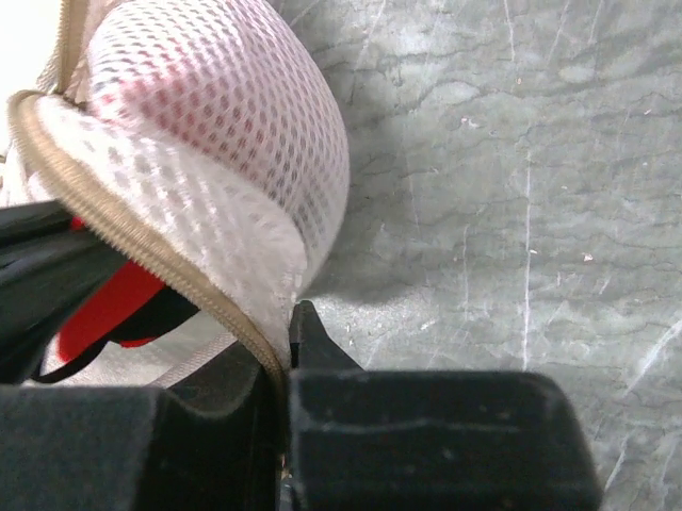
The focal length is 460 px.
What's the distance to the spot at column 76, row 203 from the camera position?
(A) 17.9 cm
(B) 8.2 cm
(B)
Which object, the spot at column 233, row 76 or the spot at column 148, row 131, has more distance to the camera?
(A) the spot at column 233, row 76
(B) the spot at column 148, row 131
(A)
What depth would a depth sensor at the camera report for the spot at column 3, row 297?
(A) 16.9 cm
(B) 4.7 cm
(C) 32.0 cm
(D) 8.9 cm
(D)
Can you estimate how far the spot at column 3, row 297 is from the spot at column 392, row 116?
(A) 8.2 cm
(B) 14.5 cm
(B)
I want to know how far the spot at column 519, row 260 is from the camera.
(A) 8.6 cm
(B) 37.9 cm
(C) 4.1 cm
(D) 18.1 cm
(D)
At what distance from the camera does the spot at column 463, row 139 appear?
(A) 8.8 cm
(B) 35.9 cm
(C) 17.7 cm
(C)
